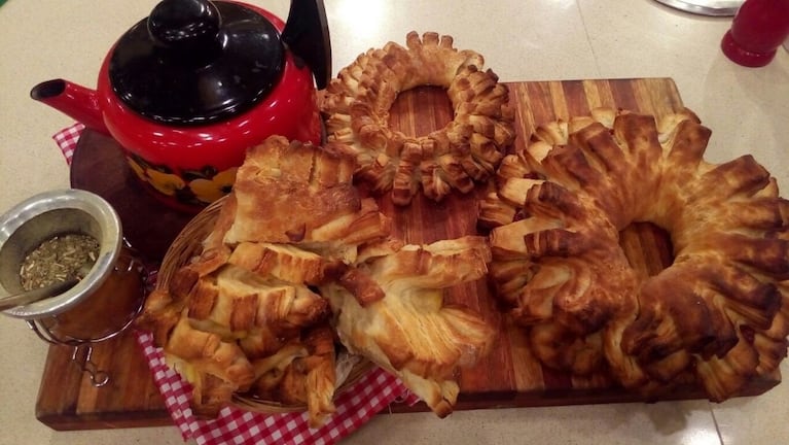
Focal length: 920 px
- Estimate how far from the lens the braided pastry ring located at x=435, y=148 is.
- The camera is 28.6 inches from the braided pastry ring located at x=435, y=148.
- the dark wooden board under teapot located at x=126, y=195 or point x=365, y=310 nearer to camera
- That's point x=365, y=310.
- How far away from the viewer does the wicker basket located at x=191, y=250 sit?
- I'd say 25.7 inches.
